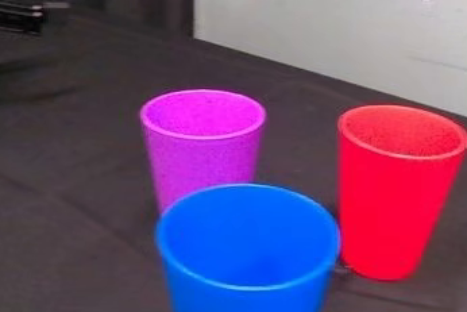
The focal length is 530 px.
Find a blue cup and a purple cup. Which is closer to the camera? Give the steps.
Blue cup: pixel (249, 300), depth ≈ 16.1 cm
Purple cup: pixel (203, 146), depth ≈ 25.3 cm
Compare the depths: 16.1 < 25.3
Answer: blue cup
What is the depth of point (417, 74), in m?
0.821
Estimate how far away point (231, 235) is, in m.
0.222
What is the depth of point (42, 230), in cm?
31.9
